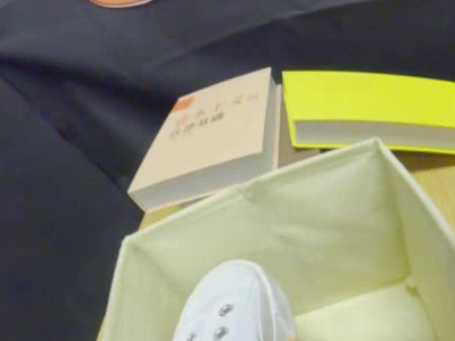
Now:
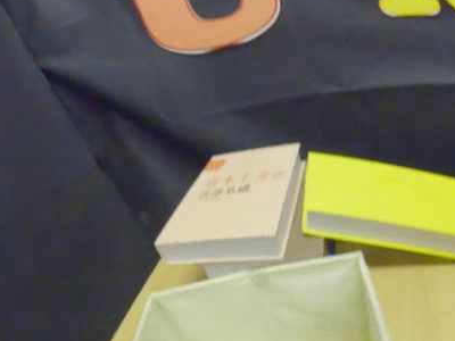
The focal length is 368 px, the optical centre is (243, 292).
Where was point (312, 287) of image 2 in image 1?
[323, 191]
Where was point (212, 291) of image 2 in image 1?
[197, 219]
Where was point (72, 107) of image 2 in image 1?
[22, 86]
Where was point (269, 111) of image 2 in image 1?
[230, 46]
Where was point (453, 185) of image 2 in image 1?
[446, 86]
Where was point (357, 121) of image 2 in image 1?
[326, 40]
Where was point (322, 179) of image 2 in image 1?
[303, 90]
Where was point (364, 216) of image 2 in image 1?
[360, 118]
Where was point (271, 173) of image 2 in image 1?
[244, 97]
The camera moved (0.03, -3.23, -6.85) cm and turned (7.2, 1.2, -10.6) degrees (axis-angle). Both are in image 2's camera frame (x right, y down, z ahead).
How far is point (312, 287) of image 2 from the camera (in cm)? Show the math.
Match in image 1: (323, 191)
Lens distortion: too large to triangulate
Depth ≈ 31.0 cm
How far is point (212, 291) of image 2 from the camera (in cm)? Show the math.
Match in image 1: (197, 219)
Lens distortion: too large to triangulate
Depth ≈ 32.2 cm
